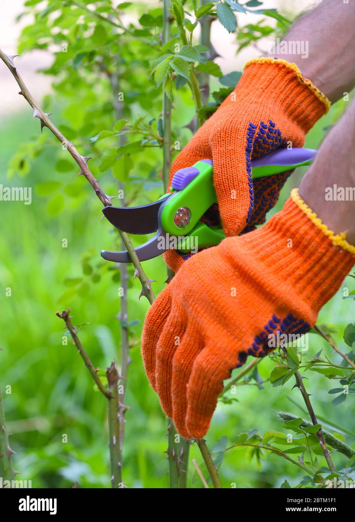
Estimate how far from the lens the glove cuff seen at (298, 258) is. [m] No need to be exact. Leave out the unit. 0.56
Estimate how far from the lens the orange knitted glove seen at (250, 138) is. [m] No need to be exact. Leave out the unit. 0.65
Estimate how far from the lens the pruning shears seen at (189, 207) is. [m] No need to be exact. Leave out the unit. 0.64
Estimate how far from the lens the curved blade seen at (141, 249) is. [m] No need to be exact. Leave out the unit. 0.64
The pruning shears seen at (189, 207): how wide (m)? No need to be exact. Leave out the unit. 0.06
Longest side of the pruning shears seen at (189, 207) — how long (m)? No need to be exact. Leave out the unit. 0.19
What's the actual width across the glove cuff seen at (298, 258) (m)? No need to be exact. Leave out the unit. 0.07
